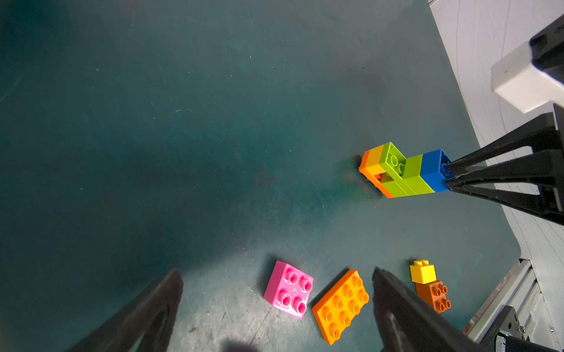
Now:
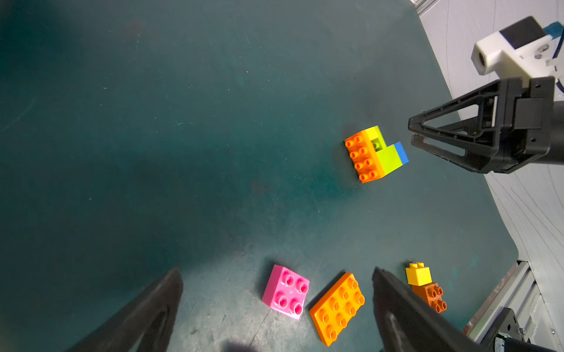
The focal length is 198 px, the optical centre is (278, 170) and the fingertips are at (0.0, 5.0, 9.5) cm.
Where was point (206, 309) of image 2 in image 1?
[205, 306]
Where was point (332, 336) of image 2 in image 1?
[335, 334]
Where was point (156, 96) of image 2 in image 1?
[153, 80]
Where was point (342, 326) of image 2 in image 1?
[345, 324]
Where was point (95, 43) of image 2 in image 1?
[87, 20]
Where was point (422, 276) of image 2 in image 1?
[427, 274]
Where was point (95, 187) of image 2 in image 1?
[87, 176]
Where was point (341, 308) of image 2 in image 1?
[345, 306]
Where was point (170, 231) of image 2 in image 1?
[168, 225]
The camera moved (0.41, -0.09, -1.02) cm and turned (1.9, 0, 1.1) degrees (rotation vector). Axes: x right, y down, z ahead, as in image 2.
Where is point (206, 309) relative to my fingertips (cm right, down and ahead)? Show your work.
Same point in image 1: (205, 306)
Lens distortion: small
Corrected for the turn = (205, 306) rotated by (-1.9, 0, -1.1) degrees = (206, 317)
Shift in y = 317 - 309 = 8 px, too small to triangulate
Depth by eye ~ 15.4 cm
Right of the camera ~ -5.7 cm
Down from the camera ~ 10.2 cm
From the fingertips = (right, down, depth) - fingertips = (-5.7, 10.2, 15.4) - (0.0, 5.0, 9.5) = (-5.7, 5.2, 5.9) cm
If I closed now, would that point be between the fingertips? no
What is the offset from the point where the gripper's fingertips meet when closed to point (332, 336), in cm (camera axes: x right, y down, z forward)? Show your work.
Same point in image 1: (335, 334)
Lens distortion: small
Corrected for the turn = (335, 334) rotated by (-1.9, 0, -1.1) degrees = (340, 344)
Shift in x = 340 - 332 = 8 px, too small to triangulate
Depth by eye ~ 18.6 cm
Right of the camera ~ 5.0 cm
Down from the camera ~ 14.6 cm
From the fingertips = (right, down, depth) - fingertips = (5.0, 14.6, 18.6) - (0.0, 5.0, 9.5) = (5.0, 9.6, 9.1) cm
If I closed now, would that point be between the fingertips? no
